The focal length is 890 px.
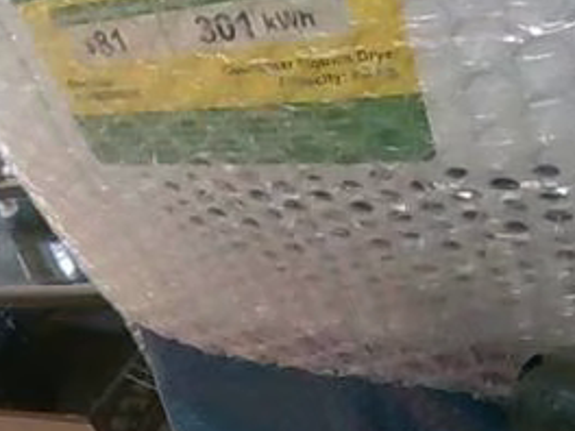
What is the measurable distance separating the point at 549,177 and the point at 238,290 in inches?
3.15

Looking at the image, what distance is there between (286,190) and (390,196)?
0.021 metres

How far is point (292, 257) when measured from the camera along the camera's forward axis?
0.617ft

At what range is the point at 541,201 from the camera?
15.3cm

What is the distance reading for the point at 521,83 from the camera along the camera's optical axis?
0.455ft

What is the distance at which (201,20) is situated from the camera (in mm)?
153

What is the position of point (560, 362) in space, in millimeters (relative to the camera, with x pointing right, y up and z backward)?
(28, -15, -96)

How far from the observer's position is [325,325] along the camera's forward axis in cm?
20.1

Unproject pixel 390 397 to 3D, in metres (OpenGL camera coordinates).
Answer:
(0.025, -0.045, -0.220)

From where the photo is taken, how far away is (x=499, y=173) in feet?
0.496

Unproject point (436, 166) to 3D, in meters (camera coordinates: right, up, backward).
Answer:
(0.024, 0.008, -0.155)

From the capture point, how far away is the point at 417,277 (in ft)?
0.585

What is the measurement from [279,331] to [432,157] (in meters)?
0.072

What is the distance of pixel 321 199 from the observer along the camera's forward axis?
6.76 inches

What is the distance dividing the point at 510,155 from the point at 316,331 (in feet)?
0.238

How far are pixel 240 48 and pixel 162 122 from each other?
0.030m

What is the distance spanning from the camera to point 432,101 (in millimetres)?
146

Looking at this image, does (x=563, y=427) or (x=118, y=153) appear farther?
(x=118, y=153)

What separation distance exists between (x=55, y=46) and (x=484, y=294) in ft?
0.318
